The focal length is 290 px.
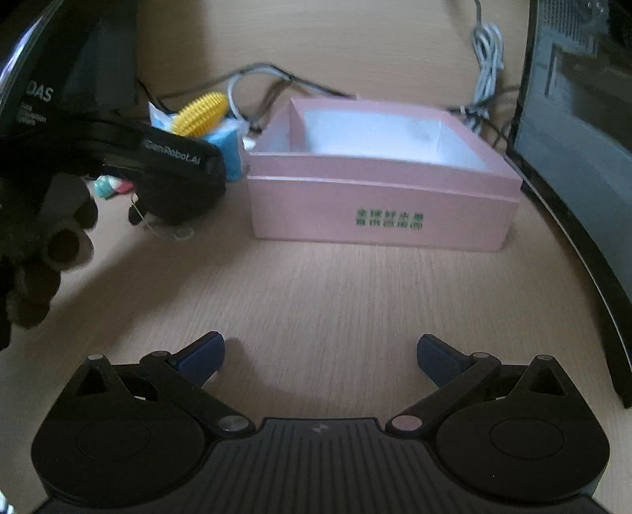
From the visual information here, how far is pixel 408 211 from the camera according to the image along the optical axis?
0.202m

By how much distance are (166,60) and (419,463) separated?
0.592 metres

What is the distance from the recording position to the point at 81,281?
7.67 inches

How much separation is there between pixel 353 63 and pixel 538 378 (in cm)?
44.3

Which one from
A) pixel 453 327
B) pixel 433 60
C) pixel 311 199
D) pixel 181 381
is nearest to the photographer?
pixel 181 381

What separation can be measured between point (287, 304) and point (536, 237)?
0.254 metres

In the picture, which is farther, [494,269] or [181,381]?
[494,269]

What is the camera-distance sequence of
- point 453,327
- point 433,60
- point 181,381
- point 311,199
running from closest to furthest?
point 181,381
point 453,327
point 311,199
point 433,60

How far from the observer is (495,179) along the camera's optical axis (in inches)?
6.78

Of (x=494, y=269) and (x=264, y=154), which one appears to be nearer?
(x=264, y=154)

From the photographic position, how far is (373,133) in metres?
0.334

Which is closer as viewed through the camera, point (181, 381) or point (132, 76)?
point (181, 381)

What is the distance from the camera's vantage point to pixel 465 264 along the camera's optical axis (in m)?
0.213

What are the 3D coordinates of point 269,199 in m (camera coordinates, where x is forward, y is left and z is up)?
(0.195, 0.035, 0.047)

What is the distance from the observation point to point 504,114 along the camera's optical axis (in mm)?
343

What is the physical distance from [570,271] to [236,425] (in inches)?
11.84

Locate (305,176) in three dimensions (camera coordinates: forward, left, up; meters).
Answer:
(0.182, 0.010, 0.059)

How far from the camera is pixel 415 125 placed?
0.324 meters

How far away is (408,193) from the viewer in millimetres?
191

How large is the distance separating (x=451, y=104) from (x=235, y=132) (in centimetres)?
32.9

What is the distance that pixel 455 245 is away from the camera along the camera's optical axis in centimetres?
21.7

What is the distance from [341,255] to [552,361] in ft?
0.544

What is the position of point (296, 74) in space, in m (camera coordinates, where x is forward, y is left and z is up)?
(0.380, 0.038, 0.296)
